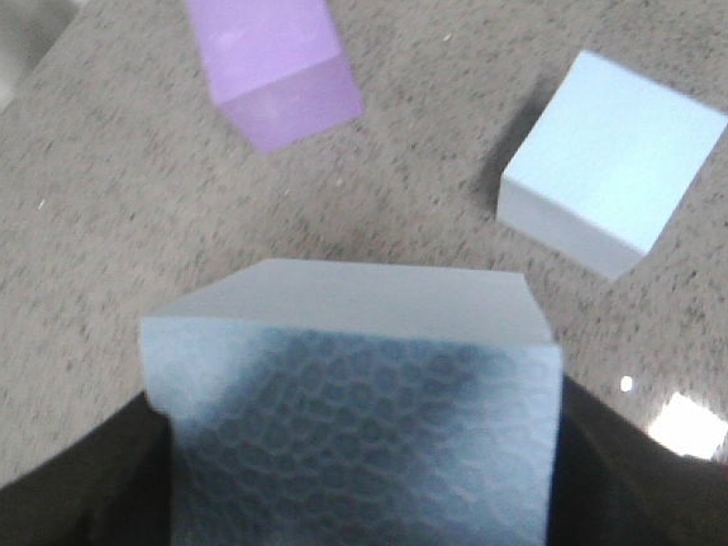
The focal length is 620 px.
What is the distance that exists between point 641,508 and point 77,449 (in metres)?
0.07

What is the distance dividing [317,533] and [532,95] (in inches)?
10.42

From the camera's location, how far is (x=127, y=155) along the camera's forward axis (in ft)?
1.12

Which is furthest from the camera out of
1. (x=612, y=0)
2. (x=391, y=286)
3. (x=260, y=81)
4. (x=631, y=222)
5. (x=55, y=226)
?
(x=55, y=226)

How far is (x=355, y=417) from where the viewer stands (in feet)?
0.28

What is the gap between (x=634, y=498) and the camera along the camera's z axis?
2.82 inches

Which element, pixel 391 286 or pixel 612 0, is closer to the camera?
pixel 391 286

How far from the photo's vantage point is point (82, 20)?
1.191 feet

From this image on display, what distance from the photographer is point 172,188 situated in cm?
33.1

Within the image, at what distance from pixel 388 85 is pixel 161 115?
12.7cm

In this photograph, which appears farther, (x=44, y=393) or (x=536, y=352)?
(x=44, y=393)

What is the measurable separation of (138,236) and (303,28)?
14.2 cm

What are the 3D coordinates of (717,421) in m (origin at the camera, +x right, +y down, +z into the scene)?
(0.147, 0.062, 0.264)

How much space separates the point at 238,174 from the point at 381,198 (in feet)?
0.26

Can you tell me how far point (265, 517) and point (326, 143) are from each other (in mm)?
251

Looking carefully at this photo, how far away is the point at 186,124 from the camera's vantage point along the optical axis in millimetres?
337

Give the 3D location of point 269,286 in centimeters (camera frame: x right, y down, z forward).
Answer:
(-1.7, 0.2, 11.1)

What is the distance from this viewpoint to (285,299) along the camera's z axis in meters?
0.10

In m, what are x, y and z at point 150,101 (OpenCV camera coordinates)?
(-0.119, -0.095, 0.344)

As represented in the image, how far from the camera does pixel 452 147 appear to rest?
1.009 feet

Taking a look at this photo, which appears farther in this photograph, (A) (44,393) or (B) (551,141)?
(A) (44,393)

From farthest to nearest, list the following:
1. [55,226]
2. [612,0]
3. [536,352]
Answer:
1. [55,226]
2. [612,0]
3. [536,352]

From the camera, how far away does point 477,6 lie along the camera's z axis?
320 mm
